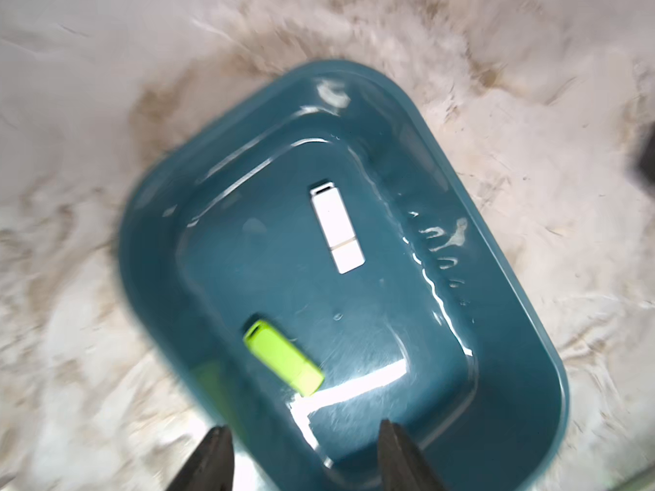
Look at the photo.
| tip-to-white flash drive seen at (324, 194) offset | 10 mm to the right, 24 mm up, 143 mm forward |
